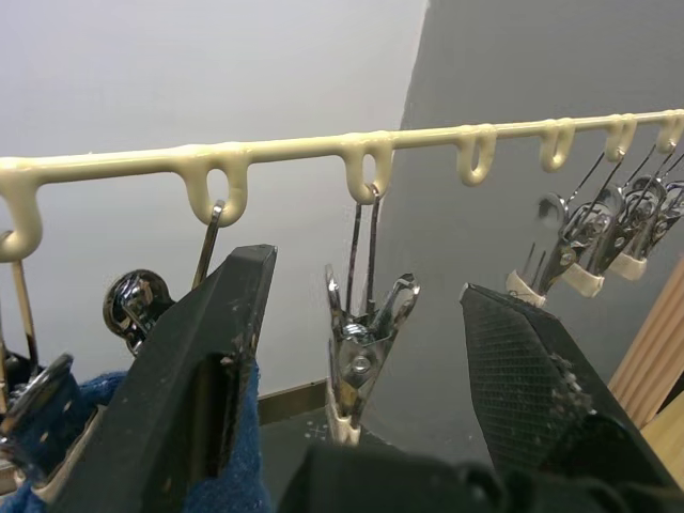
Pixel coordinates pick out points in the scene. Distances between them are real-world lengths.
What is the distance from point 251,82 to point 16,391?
0.686m

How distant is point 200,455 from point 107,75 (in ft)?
2.208

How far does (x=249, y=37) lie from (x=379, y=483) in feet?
2.436

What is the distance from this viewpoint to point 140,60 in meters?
0.603

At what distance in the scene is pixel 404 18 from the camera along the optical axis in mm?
831

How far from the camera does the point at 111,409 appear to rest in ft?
0.198

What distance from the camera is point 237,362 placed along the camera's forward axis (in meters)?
0.065

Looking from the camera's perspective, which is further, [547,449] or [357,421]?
[357,421]

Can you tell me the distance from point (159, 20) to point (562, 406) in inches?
27.76

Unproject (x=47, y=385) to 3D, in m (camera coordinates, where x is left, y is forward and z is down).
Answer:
(0.076, 0.107, 0.033)

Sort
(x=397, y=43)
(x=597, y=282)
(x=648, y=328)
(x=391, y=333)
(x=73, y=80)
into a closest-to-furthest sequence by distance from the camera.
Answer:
(x=391, y=333), (x=597, y=282), (x=648, y=328), (x=73, y=80), (x=397, y=43)

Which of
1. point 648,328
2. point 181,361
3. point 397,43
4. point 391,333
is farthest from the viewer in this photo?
point 397,43

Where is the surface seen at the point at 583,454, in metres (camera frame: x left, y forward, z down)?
(-0.038, 0.064, 0.031)

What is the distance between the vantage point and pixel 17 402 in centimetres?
10.3

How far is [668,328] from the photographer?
0.392 metres

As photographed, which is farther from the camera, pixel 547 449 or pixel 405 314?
pixel 405 314

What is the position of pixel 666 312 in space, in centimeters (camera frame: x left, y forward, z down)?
(-31.1, 38.9, 5.2)

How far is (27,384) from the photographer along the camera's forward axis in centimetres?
11.1

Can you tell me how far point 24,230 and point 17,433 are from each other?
0.050 meters

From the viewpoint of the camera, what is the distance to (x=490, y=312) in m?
0.094

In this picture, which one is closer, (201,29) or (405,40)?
(201,29)

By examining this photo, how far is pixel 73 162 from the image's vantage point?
10.0 centimetres

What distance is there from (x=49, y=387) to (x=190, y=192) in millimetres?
63
